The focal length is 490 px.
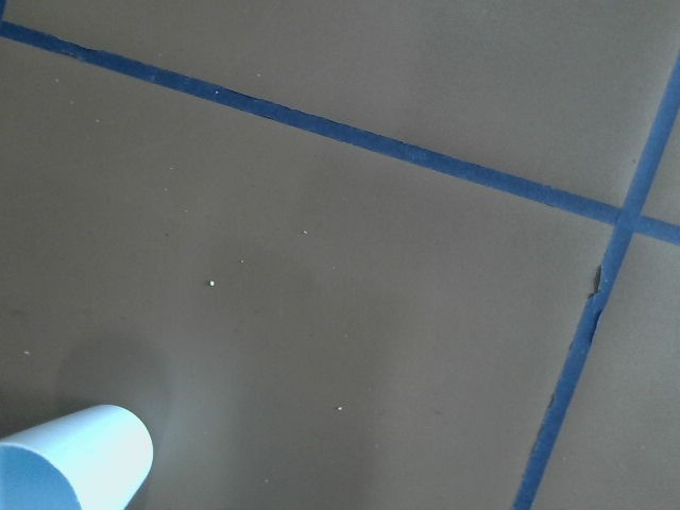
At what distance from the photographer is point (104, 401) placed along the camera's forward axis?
1.025 ft

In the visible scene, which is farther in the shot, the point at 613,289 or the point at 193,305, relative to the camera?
the point at 193,305

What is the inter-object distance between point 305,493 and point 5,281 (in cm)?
23.4

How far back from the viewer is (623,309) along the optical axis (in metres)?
0.273

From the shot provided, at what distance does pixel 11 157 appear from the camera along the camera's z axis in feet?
1.024

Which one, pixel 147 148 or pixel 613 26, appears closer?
pixel 613 26

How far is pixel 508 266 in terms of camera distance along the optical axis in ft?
0.915

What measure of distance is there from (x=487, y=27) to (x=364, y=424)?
23.9 centimetres

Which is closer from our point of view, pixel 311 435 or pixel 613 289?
pixel 613 289

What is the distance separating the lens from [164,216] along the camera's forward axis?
0.990 feet

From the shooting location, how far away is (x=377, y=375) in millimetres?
291

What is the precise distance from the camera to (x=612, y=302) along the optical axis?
273 millimetres

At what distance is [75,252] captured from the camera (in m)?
0.310

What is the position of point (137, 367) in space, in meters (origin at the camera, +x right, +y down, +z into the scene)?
(-0.128, 0.071, 0.308)

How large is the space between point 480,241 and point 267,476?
0.192 meters

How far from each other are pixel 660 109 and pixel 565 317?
0.123m

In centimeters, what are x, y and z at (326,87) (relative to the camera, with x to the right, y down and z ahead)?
(-0.9, -9.7, 28.6)

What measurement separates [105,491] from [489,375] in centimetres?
21.3

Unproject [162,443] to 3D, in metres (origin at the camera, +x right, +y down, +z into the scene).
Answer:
(-0.113, 0.120, 0.309)

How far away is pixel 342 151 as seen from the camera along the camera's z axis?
0.287 meters
